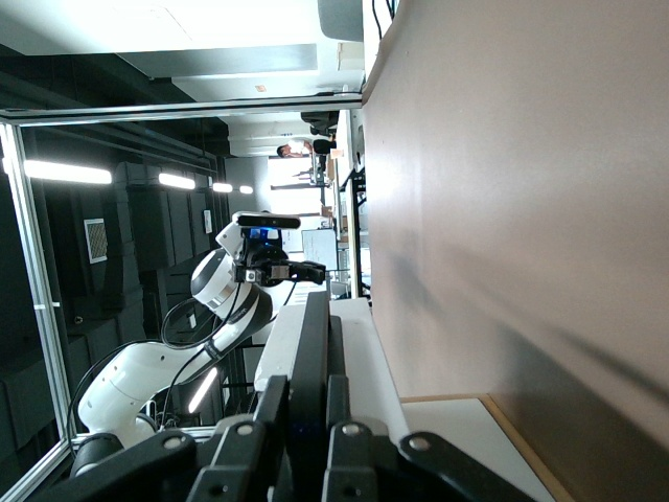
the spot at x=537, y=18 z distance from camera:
295 millimetres
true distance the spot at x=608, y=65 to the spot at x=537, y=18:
96 millimetres
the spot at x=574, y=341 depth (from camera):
274 millimetres
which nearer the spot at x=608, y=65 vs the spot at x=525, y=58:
the spot at x=608, y=65
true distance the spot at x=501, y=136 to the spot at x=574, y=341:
192 millimetres
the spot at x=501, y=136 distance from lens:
367 millimetres
